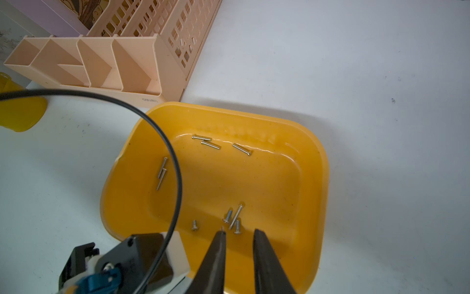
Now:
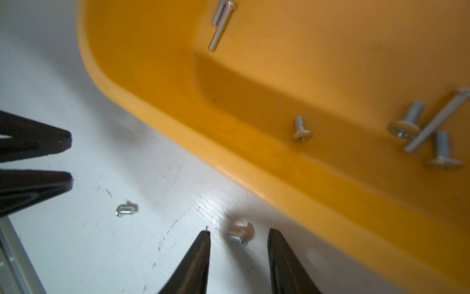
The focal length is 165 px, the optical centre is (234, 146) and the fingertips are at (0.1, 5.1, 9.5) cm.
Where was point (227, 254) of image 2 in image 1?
out of view
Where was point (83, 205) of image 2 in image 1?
out of view
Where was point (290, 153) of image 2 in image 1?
[191, 237]
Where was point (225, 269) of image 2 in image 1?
out of view
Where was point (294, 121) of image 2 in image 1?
[192, 222]
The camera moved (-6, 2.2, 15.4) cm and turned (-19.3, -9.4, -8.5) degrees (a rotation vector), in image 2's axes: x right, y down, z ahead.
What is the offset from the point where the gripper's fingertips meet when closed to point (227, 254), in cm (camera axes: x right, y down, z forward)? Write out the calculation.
Match in image 1: out of view, so can't triangulate
Estimated depth ≈ 10.3 cm
Right of the camera ≈ -0.5 cm
Down from the camera ≈ 6.3 cm
Offset = (right, down, depth) − fingertips = (-0.5, 6.3, 10.3) − (0.1, 5.1, 9.5) = (-0.6, 1.2, 0.8) cm
Is that point where the fingertips would close? maybe
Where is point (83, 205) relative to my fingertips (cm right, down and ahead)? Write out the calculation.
Match in image 1: out of view, so can't triangulate
Estimated depth ≈ 14.9 cm
Right of the camera ≈ -13.7 cm
Down from the camera ≈ 5.0 cm
Offset = (right, down, depth) − fingertips = (-13.7, 5.0, 14.9) − (0.1, 5.1, 9.5) = (-13.8, -0.1, 5.4) cm
Is that point where the fingertips would close? no
